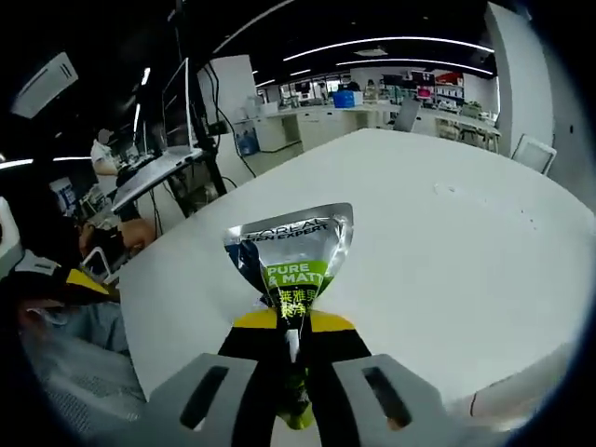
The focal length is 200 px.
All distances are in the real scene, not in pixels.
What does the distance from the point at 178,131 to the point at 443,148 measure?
0.88 metres

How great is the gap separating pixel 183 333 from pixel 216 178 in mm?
544

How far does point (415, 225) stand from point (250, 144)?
3713 mm

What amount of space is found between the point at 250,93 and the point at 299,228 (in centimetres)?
428.8

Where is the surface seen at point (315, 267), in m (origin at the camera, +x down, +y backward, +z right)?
(0.027, -0.117, 0.012)

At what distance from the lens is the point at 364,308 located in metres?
0.18

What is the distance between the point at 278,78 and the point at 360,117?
12.397ft

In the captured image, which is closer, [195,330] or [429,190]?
[195,330]

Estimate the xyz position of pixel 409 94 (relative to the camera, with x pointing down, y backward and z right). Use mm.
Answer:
(-3007, -3270, 2638)

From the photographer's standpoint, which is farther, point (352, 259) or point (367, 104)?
point (367, 104)

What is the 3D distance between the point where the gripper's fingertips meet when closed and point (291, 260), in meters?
0.04

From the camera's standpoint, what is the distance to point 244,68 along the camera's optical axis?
3.15 metres

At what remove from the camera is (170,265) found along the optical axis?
0.965 ft

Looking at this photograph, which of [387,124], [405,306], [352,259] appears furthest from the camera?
[387,124]

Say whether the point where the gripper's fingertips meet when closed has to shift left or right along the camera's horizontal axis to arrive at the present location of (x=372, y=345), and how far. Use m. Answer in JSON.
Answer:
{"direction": "right", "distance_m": 0.059}

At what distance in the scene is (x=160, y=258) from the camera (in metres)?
0.32

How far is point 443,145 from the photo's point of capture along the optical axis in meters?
0.57

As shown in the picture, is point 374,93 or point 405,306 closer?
point 405,306

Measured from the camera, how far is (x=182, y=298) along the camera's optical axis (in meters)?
0.23

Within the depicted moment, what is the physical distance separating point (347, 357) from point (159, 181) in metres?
0.47

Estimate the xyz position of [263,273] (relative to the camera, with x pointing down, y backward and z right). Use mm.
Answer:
(31, -117, -20)

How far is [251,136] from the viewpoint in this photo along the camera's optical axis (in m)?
3.44

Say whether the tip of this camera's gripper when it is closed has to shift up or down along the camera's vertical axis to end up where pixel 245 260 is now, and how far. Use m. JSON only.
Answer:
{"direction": "up", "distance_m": 0.029}

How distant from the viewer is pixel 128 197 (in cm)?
31.0

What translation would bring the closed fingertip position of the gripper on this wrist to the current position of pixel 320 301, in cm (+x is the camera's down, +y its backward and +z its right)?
(2.9, -7.2, 1.5)

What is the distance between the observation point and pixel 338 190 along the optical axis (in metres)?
0.39

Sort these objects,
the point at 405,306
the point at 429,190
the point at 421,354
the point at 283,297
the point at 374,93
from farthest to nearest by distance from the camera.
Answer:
the point at 374,93 > the point at 429,190 > the point at 405,306 > the point at 421,354 > the point at 283,297
